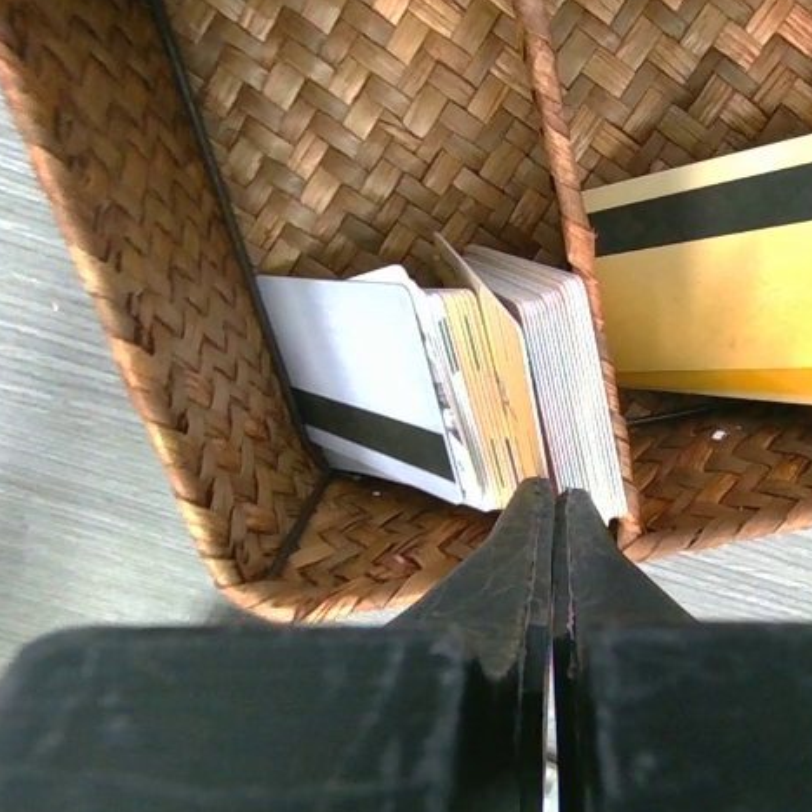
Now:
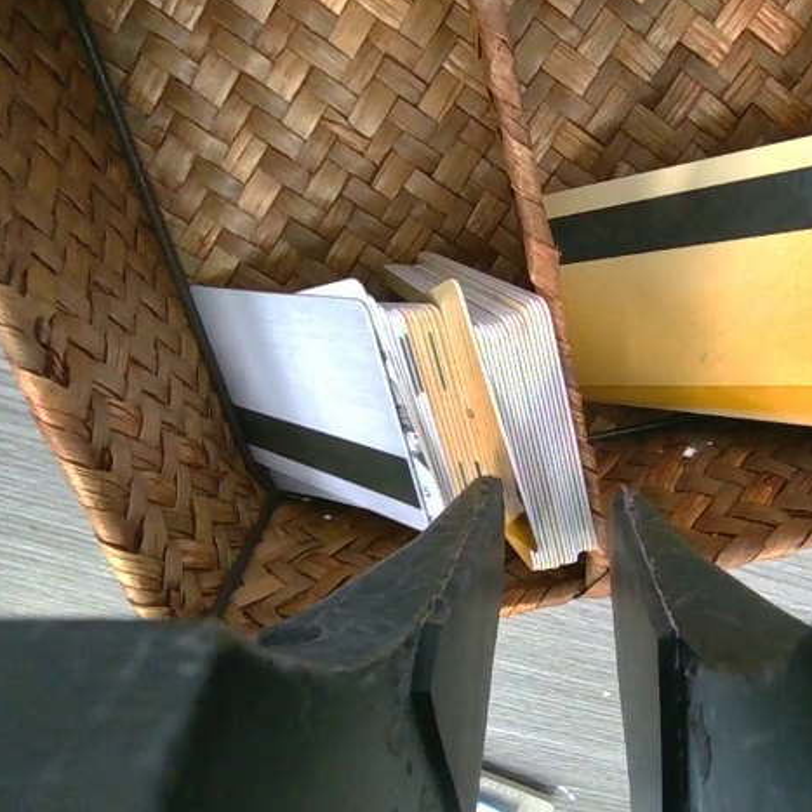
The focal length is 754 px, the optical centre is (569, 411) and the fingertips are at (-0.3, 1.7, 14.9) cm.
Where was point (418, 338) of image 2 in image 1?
[455, 320]
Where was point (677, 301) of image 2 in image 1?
[707, 289]
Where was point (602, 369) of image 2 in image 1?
[637, 355]
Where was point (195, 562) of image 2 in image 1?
[257, 525]
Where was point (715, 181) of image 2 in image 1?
[742, 174]
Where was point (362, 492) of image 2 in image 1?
[405, 469]
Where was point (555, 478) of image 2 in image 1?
[587, 455]
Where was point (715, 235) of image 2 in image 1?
[742, 225]
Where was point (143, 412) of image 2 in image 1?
[214, 386]
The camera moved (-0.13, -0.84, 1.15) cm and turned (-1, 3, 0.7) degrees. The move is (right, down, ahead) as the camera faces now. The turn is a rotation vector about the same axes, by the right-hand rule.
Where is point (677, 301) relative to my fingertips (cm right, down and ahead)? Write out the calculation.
Match in image 1: (707, 289)
Lens distortion: small
With the camera's turn undone = (707, 289) rotated by (1, -3, -0.7) degrees = (665, 275)
Shift in y = 275 - 301 = -26 px
Pixels from centre = 275 - 411 = -136 px
Depth = (focal length × move down - pixels from centre × move ahead) / shift = (754 × (-0.84) - (-136) × 1.15) / (-26) = (-633.36 - (-156.4)) / (-26) = -476.96 / (-26) = 18.3 cm
Right of the camera = (x - centre x) × depth / focal length = (677 - 569) × 18.3 / 754 = 2.6 cm
Down from the camera = (y - centre y) × depth / focal length = (301 - 411) × 18.3 / 754 = -2.7 cm
From the fingertips = (right, down, depth) - fingertips = (2.6, -2.7, 18.3) - (-0.3, 1.7, 14.9) = (2.9, -4.4, 3.4) cm
Would the fingertips close on that exact spot? no
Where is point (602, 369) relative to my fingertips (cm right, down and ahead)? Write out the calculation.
Match in image 1: (637, 355)
Lens distortion: small
With the camera's turn undone = (637, 355) rotated by (1, -3, -0.7) degrees = (597, 341)
Shift in y = 341 - 369 = -28 px
Pixels from centre = 341 - 411 = -70 px
Depth = (focal length × move down - pixels from centre × move ahead) / shift = (754 × (-0.84) - (-70) × 1.15) / (-28) = (-633.36 - (-80.5)) / (-28) = -552.86 / (-28) = 19.7 cm
Right of the camera = (x - centre x) × depth / focal length = (602 - 569) × 19.7 / 754 = 0.9 cm
Down from the camera = (y - centre y) × depth / focal length = (369 - 411) × 19.7 / 754 = -1.1 cm
From the fingertips = (right, down, depth) - fingertips = (0.9, -1.1, 19.7) - (-0.3, 1.7, 14.9) = (1.2, -2.8, 4.8) cm
Would the fingertips close on that exact spot? no
